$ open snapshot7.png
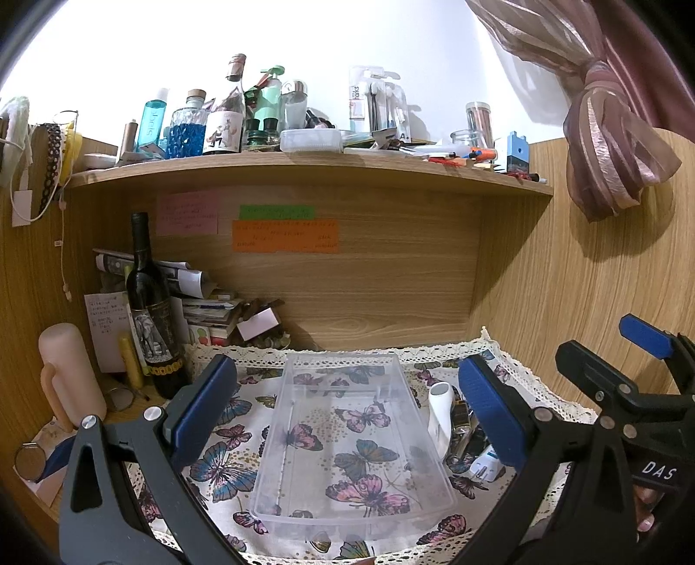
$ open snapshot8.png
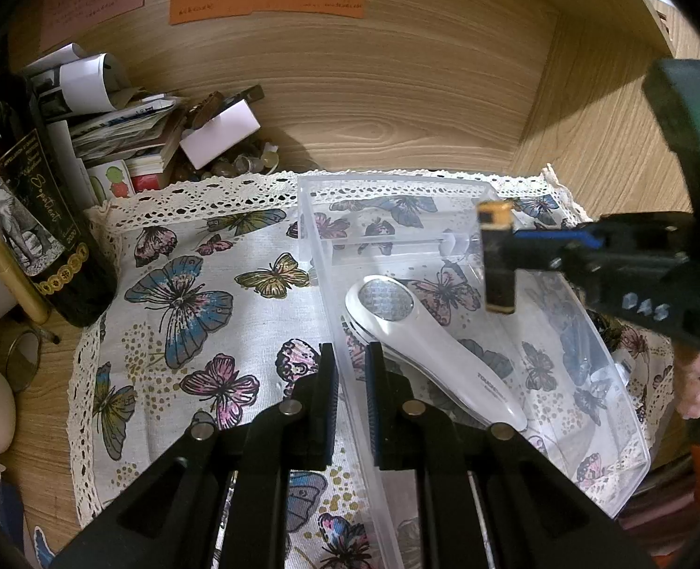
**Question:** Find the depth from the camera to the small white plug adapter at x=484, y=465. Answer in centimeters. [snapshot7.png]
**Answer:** 21.8 centimeters

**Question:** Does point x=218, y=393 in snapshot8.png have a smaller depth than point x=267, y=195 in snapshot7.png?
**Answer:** yes

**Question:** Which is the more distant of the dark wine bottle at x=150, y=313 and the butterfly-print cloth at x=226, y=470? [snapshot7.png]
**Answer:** the dark wine bottle

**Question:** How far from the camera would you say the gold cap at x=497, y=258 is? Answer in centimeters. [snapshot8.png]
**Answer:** 14.8 centimeters

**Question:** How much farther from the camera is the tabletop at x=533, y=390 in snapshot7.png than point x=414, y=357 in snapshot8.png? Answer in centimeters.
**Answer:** 19.1 centimeters

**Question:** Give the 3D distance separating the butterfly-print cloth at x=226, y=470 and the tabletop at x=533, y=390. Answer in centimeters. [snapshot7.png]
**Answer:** 48.0 centimeters

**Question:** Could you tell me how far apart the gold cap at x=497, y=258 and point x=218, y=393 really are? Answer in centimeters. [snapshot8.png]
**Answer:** 18.4 centimeters

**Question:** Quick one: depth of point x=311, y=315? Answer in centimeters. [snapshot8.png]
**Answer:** 20.2 centimeters

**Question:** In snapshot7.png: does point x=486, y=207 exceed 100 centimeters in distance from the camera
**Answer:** no

